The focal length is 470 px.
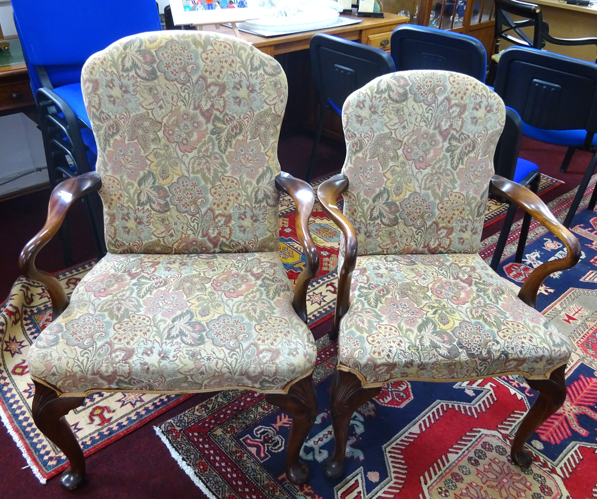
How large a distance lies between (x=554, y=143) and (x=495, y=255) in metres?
0.68

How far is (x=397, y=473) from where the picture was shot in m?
1.24

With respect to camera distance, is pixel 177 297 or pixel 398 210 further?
pixel 398 210

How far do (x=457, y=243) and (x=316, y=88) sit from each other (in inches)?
47.0

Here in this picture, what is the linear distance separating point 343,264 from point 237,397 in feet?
2.01

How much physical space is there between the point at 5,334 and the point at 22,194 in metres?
1.01

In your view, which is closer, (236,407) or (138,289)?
(138,289)

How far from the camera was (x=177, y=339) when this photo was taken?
1.01 meters

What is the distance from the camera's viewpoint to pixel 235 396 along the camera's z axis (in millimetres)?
1420

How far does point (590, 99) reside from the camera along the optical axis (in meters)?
1.82

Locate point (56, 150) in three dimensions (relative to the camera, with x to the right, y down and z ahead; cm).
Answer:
(-89, -37, 172)

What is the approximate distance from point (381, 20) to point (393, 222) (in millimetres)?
1630

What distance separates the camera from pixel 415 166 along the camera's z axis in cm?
129

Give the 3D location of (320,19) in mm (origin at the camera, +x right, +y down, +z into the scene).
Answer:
(106, -1123, 2273)

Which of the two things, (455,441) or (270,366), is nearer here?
(270,366)

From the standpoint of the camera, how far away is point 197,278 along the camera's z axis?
3.86 ft

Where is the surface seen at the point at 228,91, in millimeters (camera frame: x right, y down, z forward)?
(-178, -399, 1180)

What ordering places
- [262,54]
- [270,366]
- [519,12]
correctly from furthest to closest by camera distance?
[519,12]
[262,54]
[270,366]

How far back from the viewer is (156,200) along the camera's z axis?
1.24m

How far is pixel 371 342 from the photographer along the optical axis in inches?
41.0

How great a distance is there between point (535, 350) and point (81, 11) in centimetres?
172

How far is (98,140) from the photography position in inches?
46.3

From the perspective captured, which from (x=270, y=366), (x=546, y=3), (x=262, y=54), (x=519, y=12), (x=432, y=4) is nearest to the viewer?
(x=270, y=366)
